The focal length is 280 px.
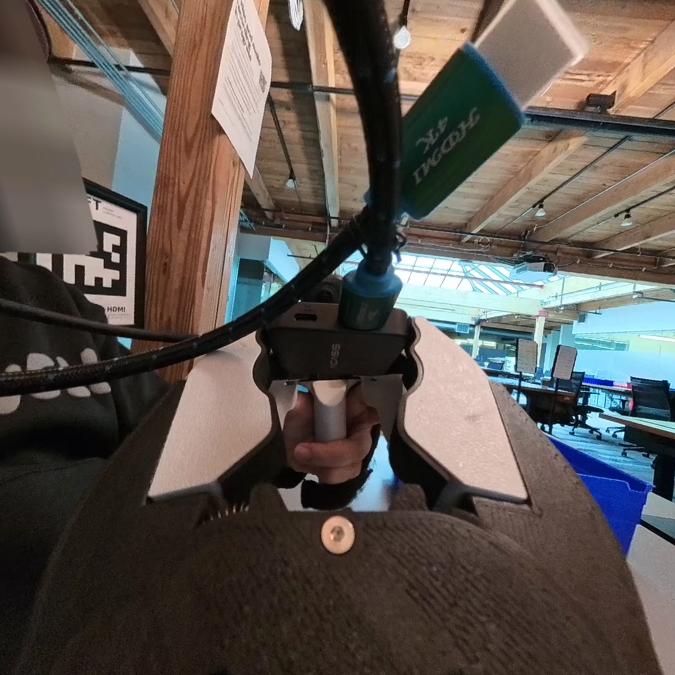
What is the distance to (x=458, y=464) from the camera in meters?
0.065

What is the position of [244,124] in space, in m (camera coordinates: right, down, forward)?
(-0.285, -0.652, 0.866)

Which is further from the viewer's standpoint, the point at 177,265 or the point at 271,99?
the point at 271,99

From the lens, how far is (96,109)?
2.702 meters

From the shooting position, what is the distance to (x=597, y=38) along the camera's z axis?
2.121 metres

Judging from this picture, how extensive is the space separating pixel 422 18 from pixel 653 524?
131.42 inches

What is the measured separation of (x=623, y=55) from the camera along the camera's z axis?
2197 millimetres

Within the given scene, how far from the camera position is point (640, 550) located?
0.388 m

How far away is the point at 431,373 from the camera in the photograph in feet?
0.304

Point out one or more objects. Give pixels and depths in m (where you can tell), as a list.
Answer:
- blue bin [599,486]: 0.347 m
- switch [336,348]: 0.120 m
- black braided cable [376,109]
- wooden post [197,182]: 0.760 m
- green HDMI plug [367,303]: 0.098 m

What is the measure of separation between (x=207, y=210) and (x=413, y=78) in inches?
120.99

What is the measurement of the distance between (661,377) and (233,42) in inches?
269.56

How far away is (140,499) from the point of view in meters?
0.058

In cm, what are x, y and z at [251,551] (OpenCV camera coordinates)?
(-1.5, 3.6, 4.8)

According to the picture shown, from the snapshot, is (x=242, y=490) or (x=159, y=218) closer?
(x=242, y=490)

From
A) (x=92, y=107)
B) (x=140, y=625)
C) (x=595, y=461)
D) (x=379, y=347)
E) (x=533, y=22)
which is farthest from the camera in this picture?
(x=92, y=107)

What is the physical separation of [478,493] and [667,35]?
12.003 feet

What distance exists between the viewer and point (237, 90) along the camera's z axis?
0.801m
